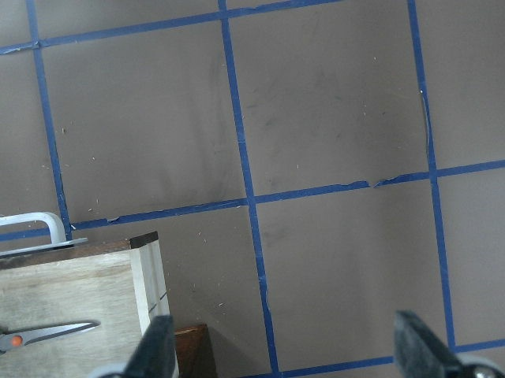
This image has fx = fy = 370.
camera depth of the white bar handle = 39.6 cm
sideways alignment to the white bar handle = left by 22.7 cm
